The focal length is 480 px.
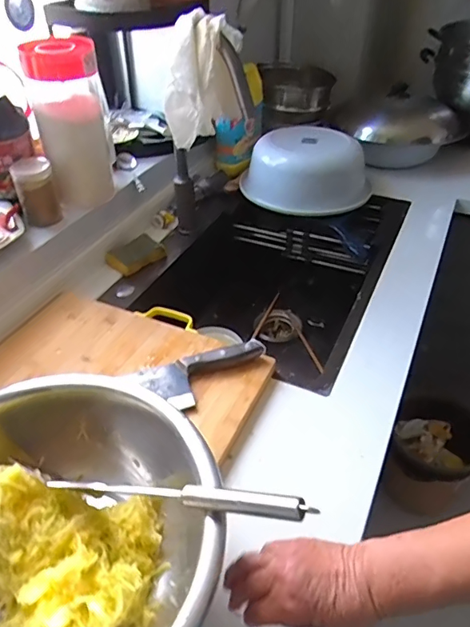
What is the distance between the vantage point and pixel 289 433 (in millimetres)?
638

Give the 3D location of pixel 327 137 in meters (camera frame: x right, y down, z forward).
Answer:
(0.209, -0.399, 1.093)

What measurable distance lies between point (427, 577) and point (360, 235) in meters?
0.83

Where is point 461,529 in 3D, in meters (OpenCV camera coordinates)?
(0.175, 0.167, 0.374)

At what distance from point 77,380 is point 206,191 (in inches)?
23.85

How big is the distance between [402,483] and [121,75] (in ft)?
4.18

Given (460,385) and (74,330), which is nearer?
(74,330)

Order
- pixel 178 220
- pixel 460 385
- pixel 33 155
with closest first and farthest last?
pixel 33 155 < pixel 178 220 < pixel 460 385

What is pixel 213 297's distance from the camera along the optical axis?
45.36 inches

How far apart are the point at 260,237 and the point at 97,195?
38.9 centimetres

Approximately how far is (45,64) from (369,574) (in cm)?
80.7

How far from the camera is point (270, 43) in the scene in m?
1.44

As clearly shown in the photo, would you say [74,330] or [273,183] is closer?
[74,330]

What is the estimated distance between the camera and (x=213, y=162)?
123.1 cm

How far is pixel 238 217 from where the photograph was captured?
1115 mm

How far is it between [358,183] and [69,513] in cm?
95.6

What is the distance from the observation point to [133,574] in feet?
1.47

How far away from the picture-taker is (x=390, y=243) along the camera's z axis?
1066 mm

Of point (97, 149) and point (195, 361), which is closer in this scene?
point (195, 361)

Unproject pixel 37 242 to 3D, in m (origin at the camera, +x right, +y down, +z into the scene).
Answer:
(-0.339, -0.121, 0.827)

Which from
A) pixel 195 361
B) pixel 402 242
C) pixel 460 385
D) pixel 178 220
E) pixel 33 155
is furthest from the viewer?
pixel 460 385

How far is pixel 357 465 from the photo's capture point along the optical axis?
0.60 meters

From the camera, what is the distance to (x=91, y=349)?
2.432 ft
